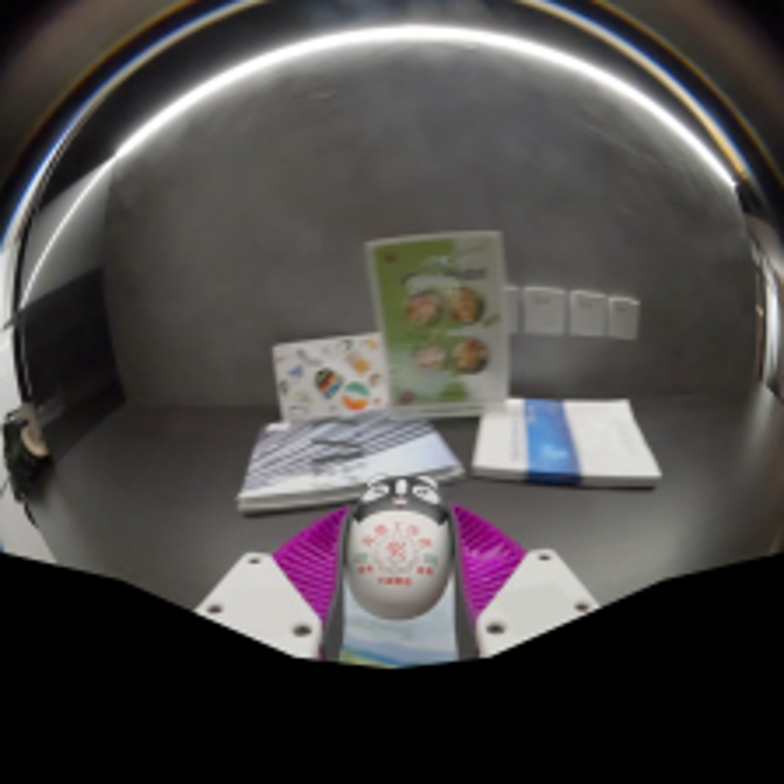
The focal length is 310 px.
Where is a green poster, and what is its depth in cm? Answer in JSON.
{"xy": [439, 299], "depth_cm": 47.0}
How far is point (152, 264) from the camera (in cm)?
55.3
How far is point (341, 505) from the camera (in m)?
0.370
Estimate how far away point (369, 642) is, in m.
0.192
